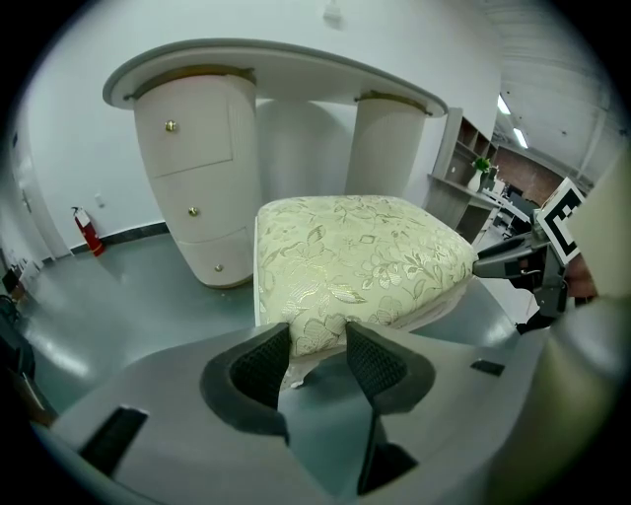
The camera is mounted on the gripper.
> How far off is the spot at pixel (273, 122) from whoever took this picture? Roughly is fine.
About 24 inches.
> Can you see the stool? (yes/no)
Yes
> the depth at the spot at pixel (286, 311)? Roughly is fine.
Approximately 5 inches.
